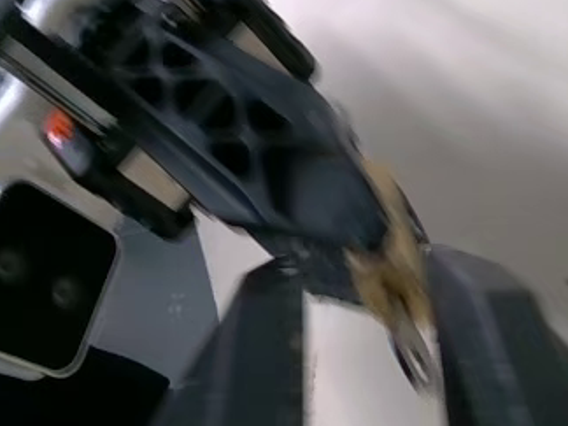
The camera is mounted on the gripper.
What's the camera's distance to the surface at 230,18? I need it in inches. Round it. 6 in
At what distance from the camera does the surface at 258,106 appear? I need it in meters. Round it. 0.12 m
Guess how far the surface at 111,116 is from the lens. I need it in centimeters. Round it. 14 cm
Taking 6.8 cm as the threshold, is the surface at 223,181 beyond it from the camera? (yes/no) yes
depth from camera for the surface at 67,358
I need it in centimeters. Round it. 18 cm
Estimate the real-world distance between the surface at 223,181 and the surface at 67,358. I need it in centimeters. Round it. 8 cm
